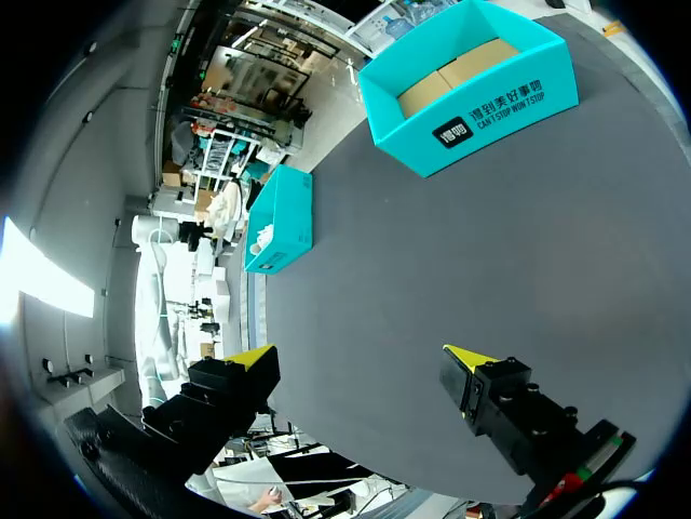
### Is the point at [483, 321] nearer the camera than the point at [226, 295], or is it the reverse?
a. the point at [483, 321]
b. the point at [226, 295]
a

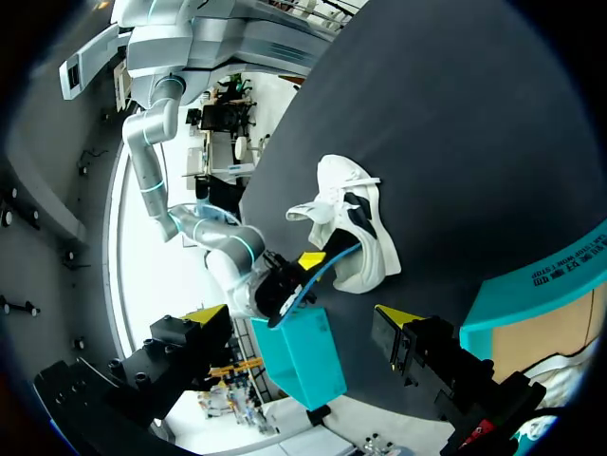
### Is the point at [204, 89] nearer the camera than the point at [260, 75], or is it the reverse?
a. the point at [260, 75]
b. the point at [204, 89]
b

